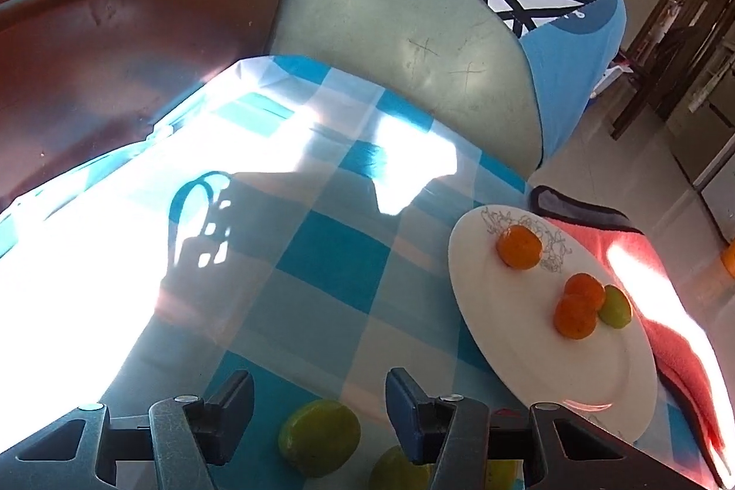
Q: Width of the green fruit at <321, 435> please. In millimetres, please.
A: The real width of the green fruit at <321, 435> is roughly 32 millimetres.
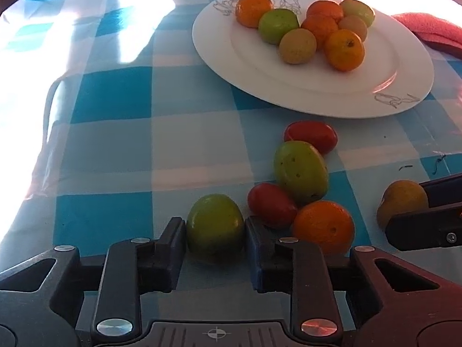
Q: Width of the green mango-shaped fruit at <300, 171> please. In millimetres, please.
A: The real width of the green mango-shaped fruit at <300, 171> is roughly 35 millimetres.
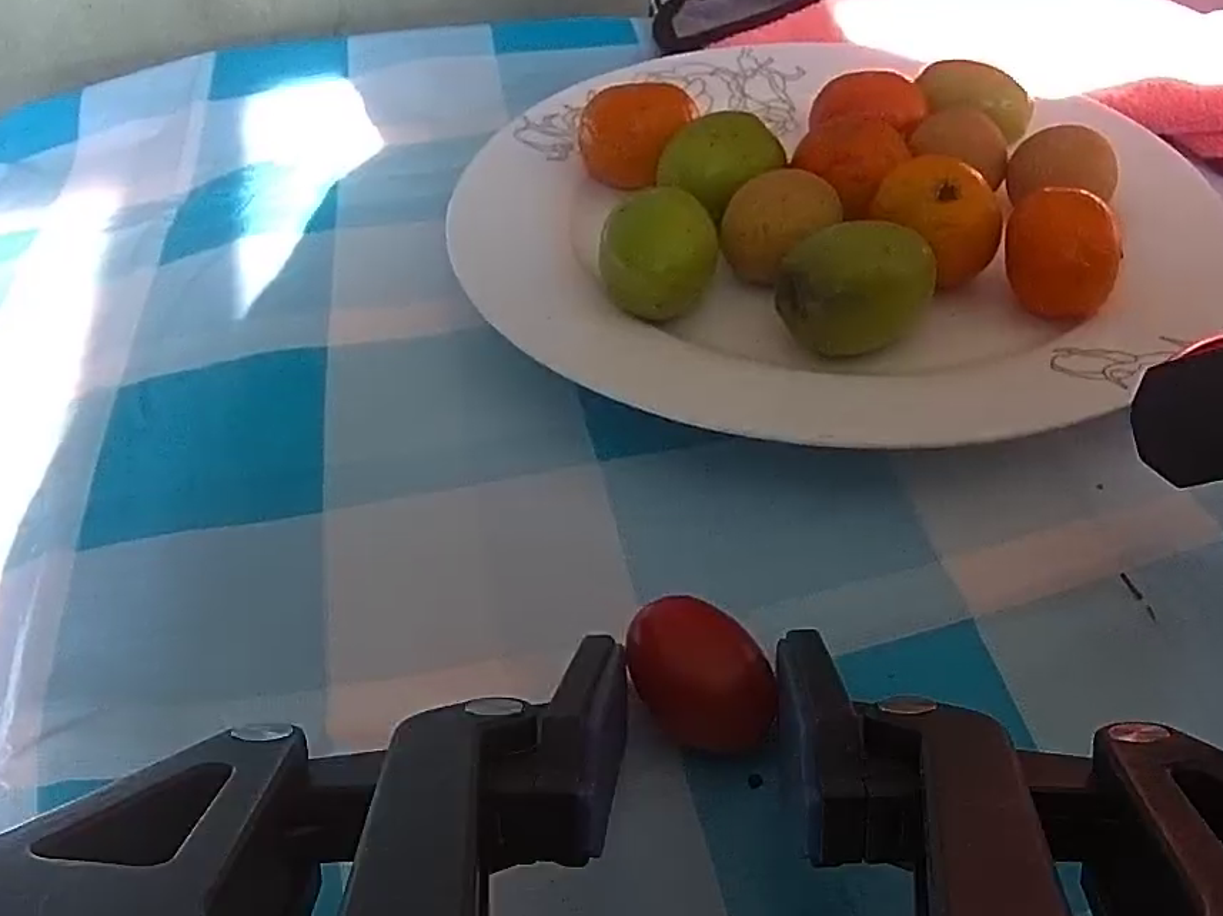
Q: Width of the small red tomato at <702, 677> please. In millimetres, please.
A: The real width of the small red tomato at <702, 677> is roughly 18 millimetres.
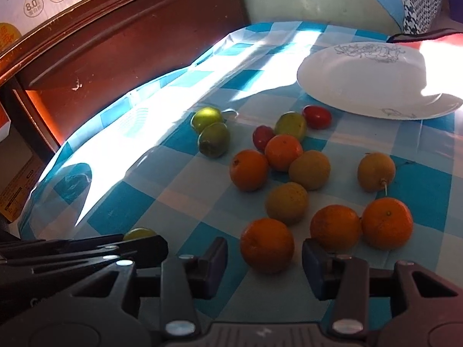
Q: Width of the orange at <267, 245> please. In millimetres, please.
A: The real width of the orange at <267, 245> is roughly 33 millimetres.
